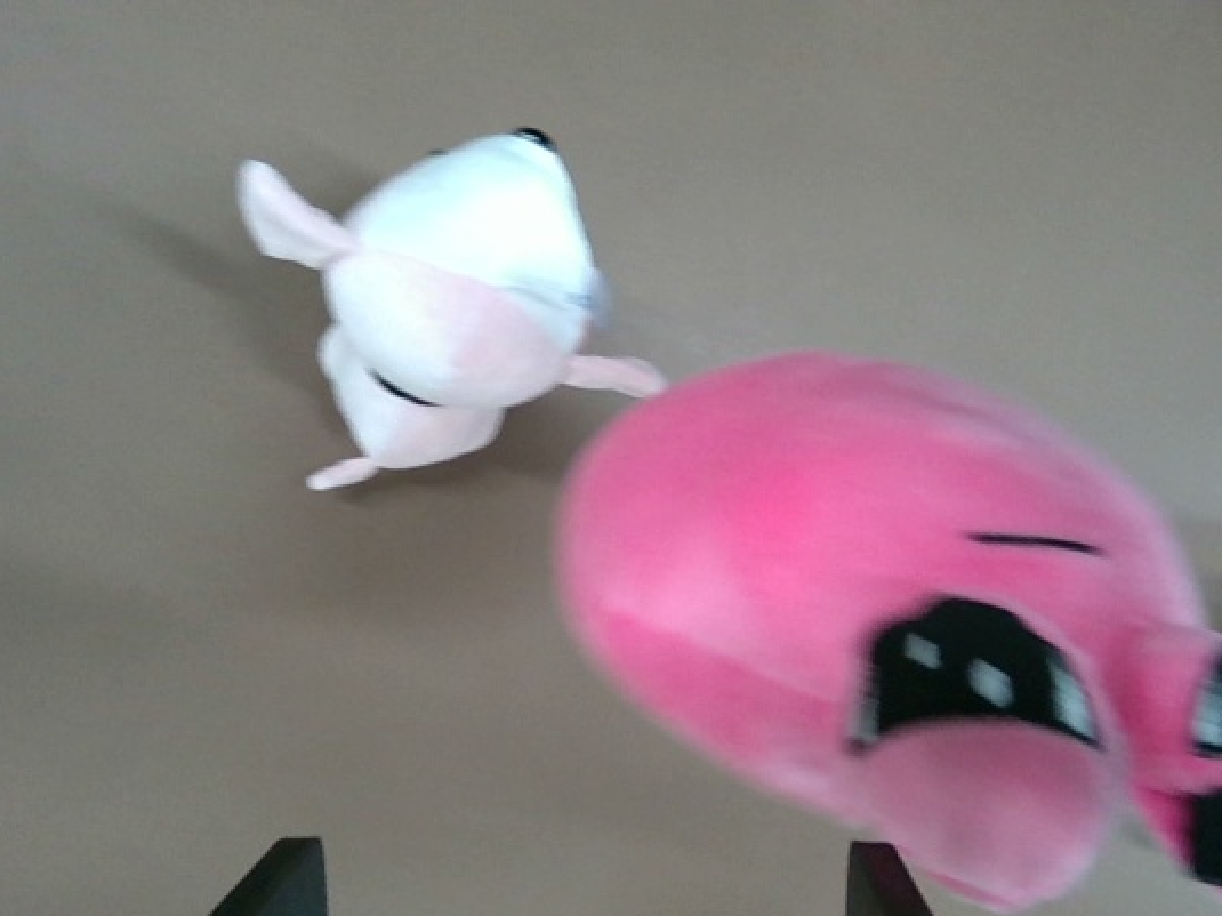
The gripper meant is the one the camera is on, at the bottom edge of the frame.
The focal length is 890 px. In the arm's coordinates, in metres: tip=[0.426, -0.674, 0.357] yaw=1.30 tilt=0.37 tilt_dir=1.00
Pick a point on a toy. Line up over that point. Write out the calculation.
Toy: pixel (464, 286)
Spot straight below the gripper: (403, 558)
Gap right in the image ≈ 0.015 m
Gap up in the image ≈ 0.129 m
Image right, in the arm's axes = (cos(yaw), sin(yaw)) = (cos(1.30), sin(1.30)) = (0.267, 0.964)
Image up, in the arm's axes = (-sin(yaw), cos(yaw)) = (-0.964, 0.267)
Move = gap right × image right + gap up × image up = 0.015 × (0.267, 0.964) + 0.129 × (-0.964, 0.267) = (-0.120, 0.049) m
Goal = tip + move = (0.426, -0.674) + (-0.120, 0.049) = (0.306, -0.625) m
Distance to move = √((-0.120)² + 0.049²) = 0.130 m
Lined up already (within 0.02 m)? 0.130 ≥ 0.02, so no
